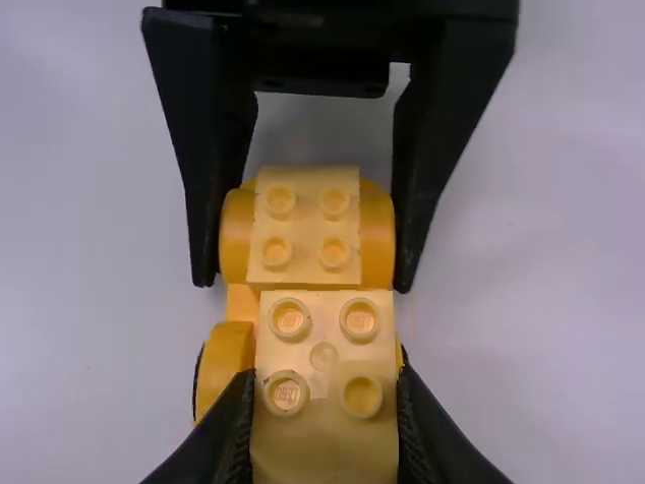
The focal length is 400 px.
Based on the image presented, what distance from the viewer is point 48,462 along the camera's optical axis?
0.124m

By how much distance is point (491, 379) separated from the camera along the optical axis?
135mm

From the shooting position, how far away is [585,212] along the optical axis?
16.3cm

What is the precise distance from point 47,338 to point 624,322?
0.208 metres

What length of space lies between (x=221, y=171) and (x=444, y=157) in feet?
0.209

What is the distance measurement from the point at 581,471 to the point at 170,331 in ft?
0.469

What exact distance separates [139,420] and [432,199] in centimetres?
11.7

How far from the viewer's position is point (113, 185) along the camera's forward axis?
0.169 metres

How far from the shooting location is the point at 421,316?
0.145 m

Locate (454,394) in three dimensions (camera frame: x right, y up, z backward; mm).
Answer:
(44, -51, -133)

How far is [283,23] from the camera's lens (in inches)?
4.18

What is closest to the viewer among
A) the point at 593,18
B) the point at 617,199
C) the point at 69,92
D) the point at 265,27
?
the point at 265,27

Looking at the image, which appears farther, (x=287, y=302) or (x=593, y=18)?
(x=593, y=18)

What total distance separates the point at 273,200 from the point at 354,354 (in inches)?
1.99

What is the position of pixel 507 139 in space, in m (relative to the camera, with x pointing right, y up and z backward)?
(0.083, 0.046, -0.179)

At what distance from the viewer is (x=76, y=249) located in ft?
0.511

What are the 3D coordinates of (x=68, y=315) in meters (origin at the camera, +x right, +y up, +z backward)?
(-0.092, -0.027, -0.144)

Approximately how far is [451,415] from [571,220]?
0.309 feet

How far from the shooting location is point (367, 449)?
0.085 m

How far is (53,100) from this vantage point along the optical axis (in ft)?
0.621

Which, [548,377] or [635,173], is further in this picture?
[635,173]

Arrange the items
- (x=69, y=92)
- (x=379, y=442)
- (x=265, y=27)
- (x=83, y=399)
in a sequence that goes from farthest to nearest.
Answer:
(x=69, y=92) → (x=83, y=399) → (x=265, y=27) → (x=379, y=442)

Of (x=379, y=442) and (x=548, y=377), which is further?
(x=548, y=377)
